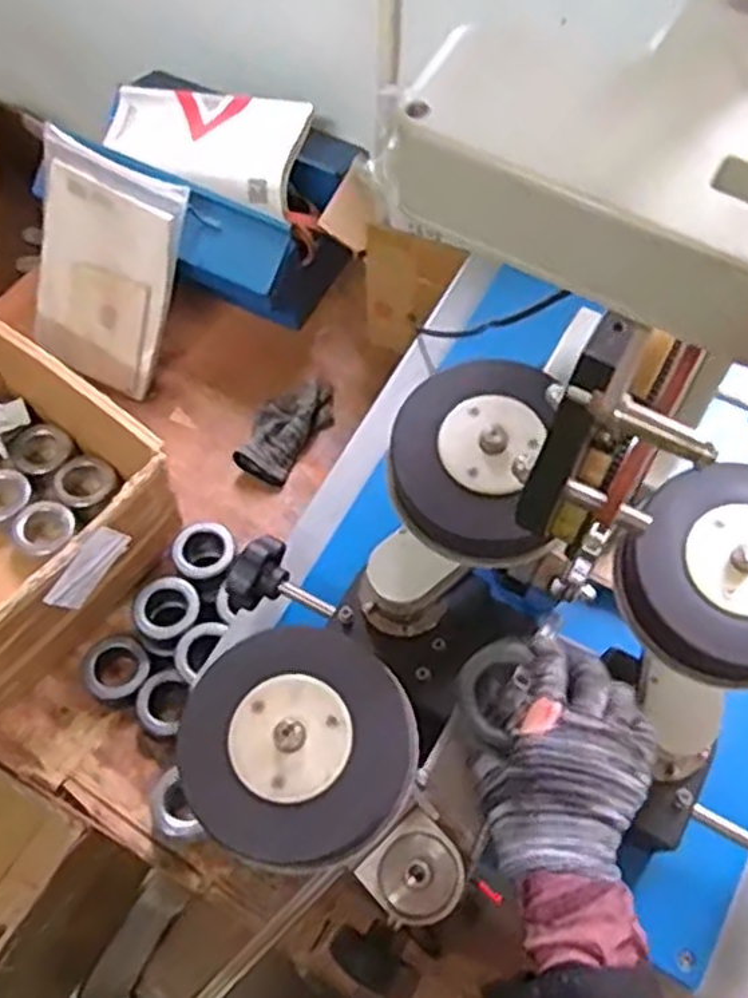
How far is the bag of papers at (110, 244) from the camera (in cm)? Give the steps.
Endpoints: (47, 124), (142, 399)
Physical size ~ 36.2 cm
Apparent size = sqrt((142 - 47)**2 + (399 - 124)**2) = 291 px
Focal length ~ 850 px
Depth = focal length * physical size / apparent size = 850 * 36.2 / 291 = 105.7 cm
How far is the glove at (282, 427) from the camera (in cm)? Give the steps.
Endpoints: (322, 381), (248, 475)
Physical size ~ 15.1 cm
Apparent size = sqrt((322 - 248)**2 + (475 - 381)**2) = 120 px
Depth = focal length * physical size / apparent size = 850 * 15.1 / 120 = 107.0 cm
